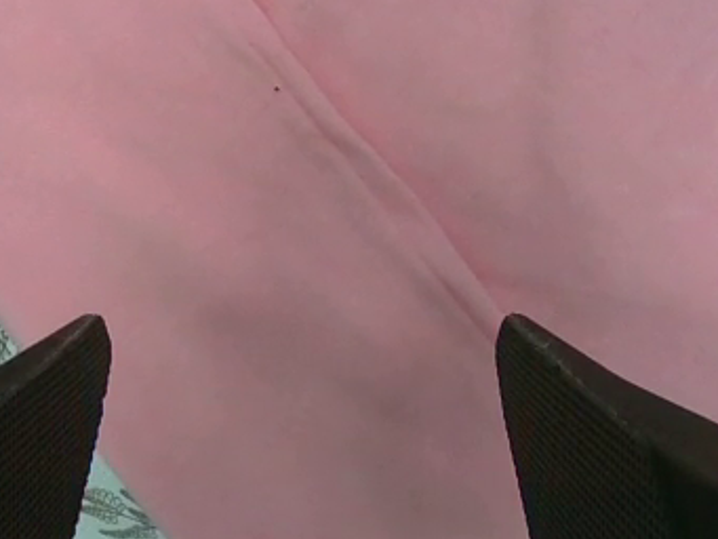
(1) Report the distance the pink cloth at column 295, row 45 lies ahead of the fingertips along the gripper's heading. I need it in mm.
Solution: 86 mm
